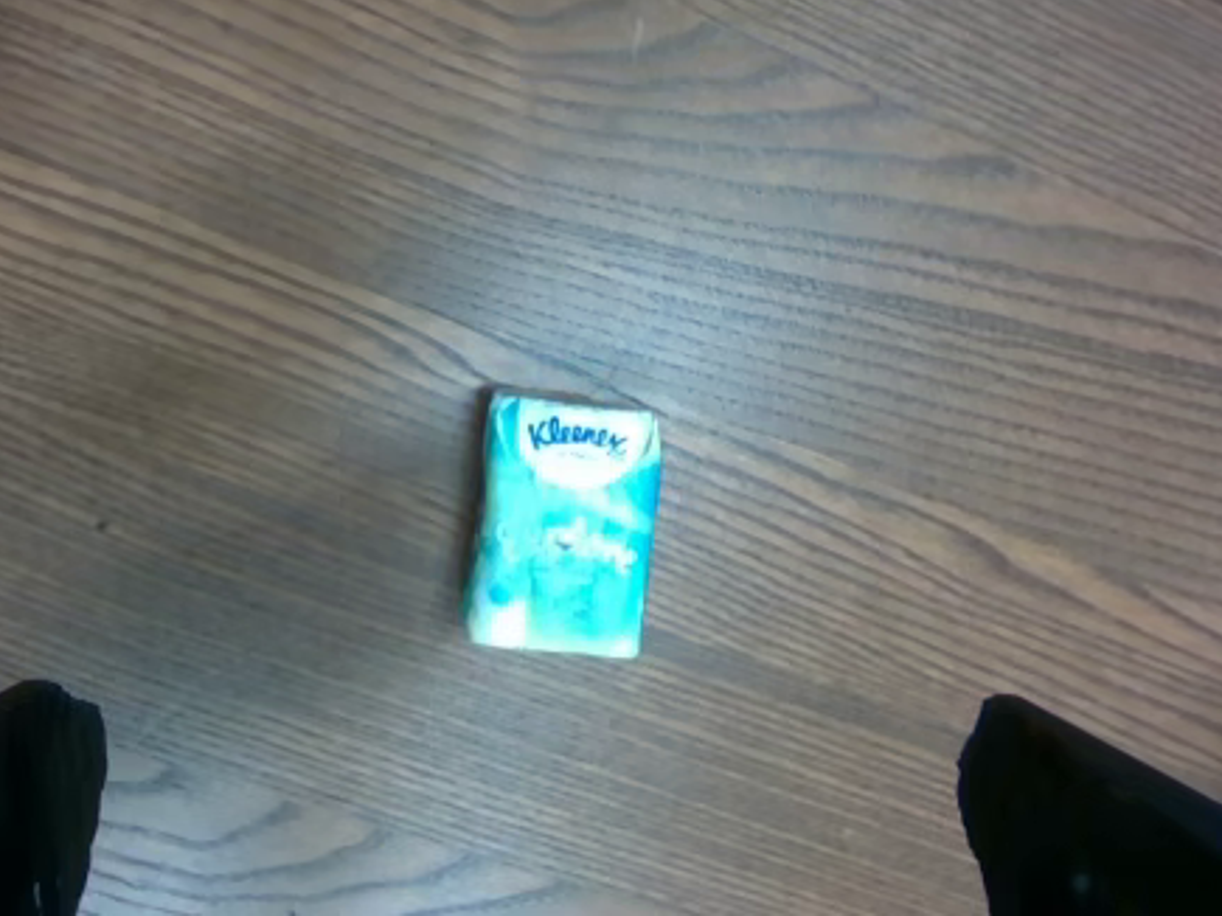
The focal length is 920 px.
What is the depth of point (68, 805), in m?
0.10
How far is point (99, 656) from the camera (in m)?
0.28
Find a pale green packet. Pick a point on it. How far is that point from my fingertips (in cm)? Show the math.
Where the fingertips would meet: pixel (514, 736), depth ≈ 9.5 cm
Pale green packet: pixel (560, 577), depth ≈ 26.9 cm
Forward = object depth - fingertip depth = 26.9 - 9.5 = 17.4 cm
Right of the fingertips ≈ 1.2 cm
Down from the fingertips ≈ 1.5 cm
Straight-line distance = √(forward² + right² + down²) = √(17.4² + 1.2² + 1.5²) = 17.5 cm
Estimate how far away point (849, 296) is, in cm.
30.6
